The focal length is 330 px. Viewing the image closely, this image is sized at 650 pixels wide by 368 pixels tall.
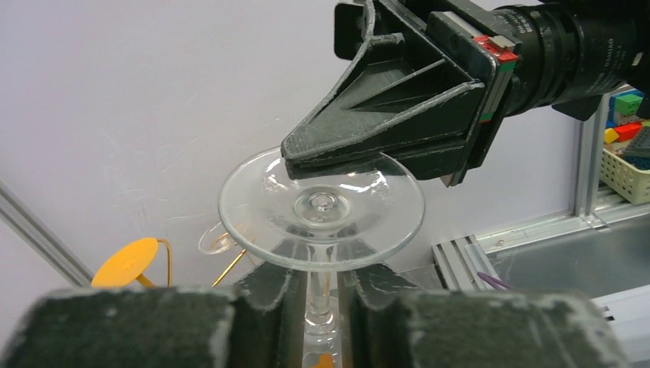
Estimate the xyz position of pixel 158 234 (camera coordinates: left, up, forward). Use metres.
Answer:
(0.345, -0.100, 0.660)

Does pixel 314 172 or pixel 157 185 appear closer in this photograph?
pixel 314 172

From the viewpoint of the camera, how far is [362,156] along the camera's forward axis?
13.3 cm

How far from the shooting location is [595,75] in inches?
6.92

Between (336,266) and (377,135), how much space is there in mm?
58

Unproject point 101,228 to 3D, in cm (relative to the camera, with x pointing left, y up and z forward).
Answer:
(45.1, -8.6, 64.8)

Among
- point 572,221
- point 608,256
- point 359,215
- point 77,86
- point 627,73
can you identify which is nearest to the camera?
point 359,215

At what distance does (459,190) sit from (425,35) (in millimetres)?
520

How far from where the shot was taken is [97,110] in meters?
0.525

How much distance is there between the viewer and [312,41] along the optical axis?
1.578 ft

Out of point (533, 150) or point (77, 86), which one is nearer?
point (77, 86)

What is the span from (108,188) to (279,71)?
0.386 m

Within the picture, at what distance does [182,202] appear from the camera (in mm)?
621

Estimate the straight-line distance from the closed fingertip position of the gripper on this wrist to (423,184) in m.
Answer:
0.501

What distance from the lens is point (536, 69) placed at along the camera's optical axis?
0.163m

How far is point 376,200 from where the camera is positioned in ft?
0.380

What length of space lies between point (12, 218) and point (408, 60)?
76.9 centimetres

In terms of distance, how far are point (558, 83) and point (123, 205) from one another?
68.6cm

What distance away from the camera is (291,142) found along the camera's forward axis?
0.423ft

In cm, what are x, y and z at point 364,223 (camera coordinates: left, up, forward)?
(-1.1, -1.2, 10.7)

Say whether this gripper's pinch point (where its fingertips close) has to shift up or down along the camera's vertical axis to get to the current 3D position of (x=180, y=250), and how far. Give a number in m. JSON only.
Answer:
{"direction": "down", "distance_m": 0.116}

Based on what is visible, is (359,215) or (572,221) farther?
(572,221)

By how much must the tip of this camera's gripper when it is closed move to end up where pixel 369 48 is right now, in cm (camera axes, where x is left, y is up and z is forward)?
(-2.1, 8.6, 1.3)

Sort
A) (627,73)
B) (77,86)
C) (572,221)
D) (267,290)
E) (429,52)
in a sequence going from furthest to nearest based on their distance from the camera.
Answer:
(572,221) → (77,86) → (627,73) → (429,52) → (267,290)

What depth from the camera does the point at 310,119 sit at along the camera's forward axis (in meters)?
0.138

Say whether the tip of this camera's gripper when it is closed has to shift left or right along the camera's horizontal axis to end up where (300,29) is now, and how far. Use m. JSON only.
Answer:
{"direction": "left", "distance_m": 0.040}

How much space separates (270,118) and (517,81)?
44.8 cm
